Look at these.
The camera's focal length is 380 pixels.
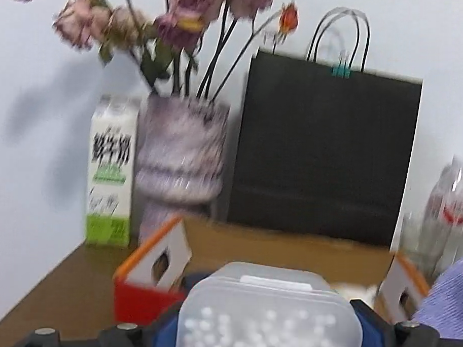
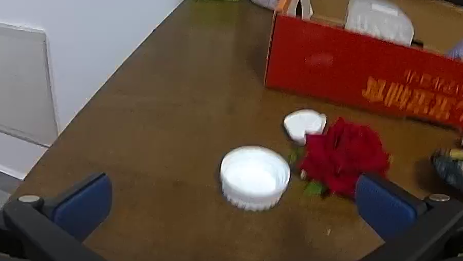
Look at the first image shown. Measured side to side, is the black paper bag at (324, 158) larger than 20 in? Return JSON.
{"result": false}
